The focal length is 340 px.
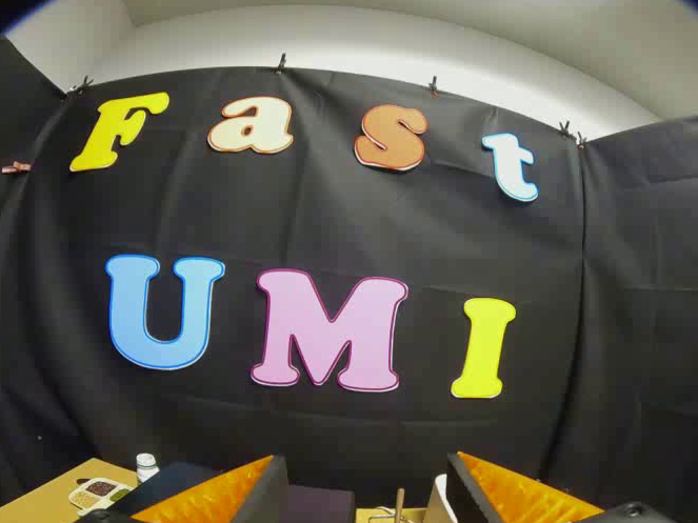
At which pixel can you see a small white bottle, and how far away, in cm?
[147,466], 46.8 cm

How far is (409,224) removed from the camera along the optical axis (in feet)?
2.92

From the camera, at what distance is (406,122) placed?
3.153 ft

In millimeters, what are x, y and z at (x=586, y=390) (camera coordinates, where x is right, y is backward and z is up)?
(737, -807, -429)

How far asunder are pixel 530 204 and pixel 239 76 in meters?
1.03

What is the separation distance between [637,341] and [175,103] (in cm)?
161.2

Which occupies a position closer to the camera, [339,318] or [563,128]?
[339,318]

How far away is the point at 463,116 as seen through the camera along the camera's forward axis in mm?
1007

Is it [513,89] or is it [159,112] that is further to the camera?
[513,89]

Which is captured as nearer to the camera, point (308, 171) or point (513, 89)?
point (308, 171)

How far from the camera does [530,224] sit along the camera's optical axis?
94.9 cm

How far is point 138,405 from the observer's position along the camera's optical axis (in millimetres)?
709

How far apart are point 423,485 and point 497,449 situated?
0.25 m

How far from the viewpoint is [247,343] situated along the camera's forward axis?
777 mm

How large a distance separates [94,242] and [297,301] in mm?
615

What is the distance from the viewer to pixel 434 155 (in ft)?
3.12

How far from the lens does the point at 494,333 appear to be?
85.8cm

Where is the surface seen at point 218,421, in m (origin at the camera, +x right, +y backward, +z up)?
(-0.336, -0.729, -0.440)
